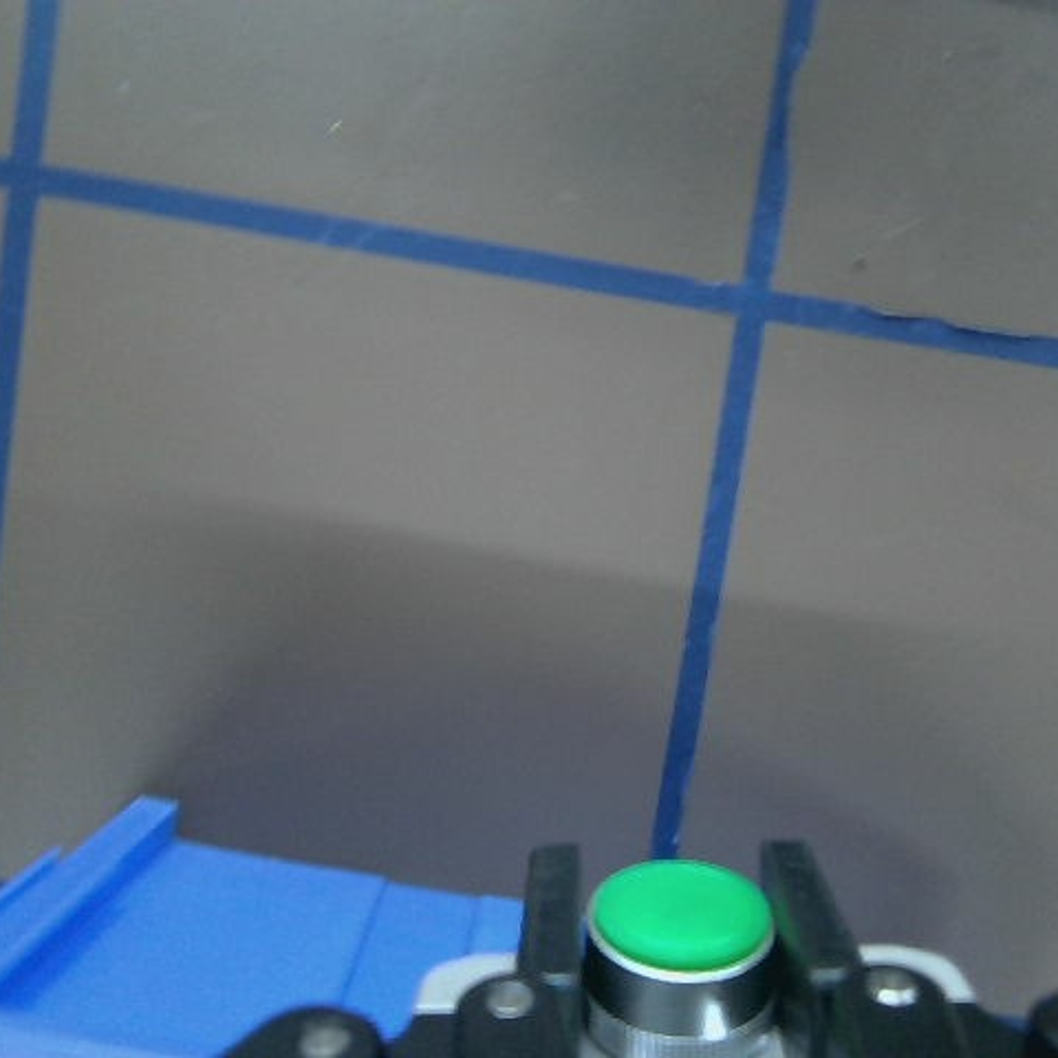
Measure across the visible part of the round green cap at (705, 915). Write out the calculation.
True size ≈ 2.5 cm
Endpoints: (594, 915), (770, 915)
Size in pixels = 770 − 594 = 176 px
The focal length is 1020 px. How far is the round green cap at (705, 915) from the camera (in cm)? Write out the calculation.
Distance from the camera = focal length × true size / size in pixels = 1020 × 2.5 / 176 = 14.5 cm
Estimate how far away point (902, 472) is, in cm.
34.4
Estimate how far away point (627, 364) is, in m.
0.338
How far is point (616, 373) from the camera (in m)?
0.338
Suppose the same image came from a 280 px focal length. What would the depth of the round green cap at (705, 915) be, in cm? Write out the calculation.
Distance from the camera = focal length × true size / size in pixels = 280 × 2.5 / 176 = 4.0 cm
